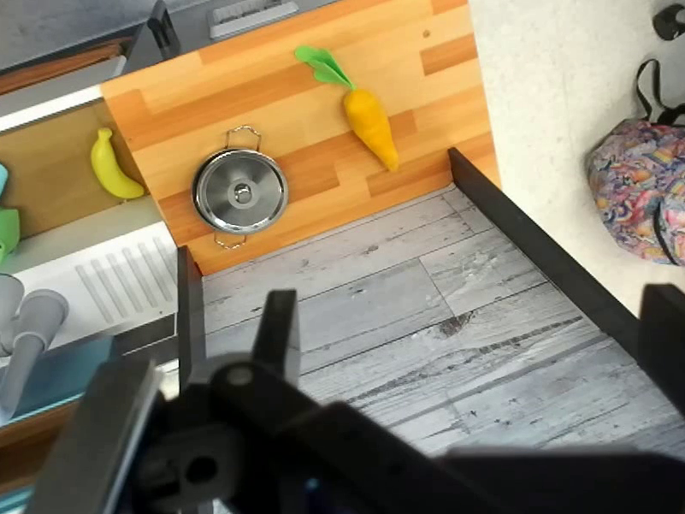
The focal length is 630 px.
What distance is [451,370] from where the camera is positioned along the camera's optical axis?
503 mm

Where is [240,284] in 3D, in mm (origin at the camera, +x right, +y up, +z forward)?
(-114, -31, 710)

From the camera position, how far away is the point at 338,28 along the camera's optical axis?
0.650 metres

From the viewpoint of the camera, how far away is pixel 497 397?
0.467 metres

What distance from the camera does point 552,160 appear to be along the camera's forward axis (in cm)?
139.6

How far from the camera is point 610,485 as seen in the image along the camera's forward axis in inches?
3.37

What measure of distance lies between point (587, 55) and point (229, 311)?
1.014 metres

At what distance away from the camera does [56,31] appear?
1120mm

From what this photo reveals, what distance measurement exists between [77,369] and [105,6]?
0.702m

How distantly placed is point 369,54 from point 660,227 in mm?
849

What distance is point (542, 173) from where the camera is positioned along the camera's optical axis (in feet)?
4.622

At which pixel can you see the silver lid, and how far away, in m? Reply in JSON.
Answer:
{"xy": [243, 183], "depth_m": 0.663}

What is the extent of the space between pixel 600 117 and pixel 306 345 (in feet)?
3.497

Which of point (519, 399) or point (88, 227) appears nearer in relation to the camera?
point (519, 399)

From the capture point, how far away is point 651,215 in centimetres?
125.1

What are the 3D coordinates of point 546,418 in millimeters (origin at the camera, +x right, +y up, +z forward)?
(142, -113, 437)

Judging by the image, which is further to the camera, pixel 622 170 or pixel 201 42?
pixel 622 170

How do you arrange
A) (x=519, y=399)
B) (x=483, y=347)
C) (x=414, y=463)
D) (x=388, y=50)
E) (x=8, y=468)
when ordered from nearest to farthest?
(x=414, y=463)
(x=519, y=399)
(x=483, y=347)
(x=388, y=50)
(x=8, y=468)
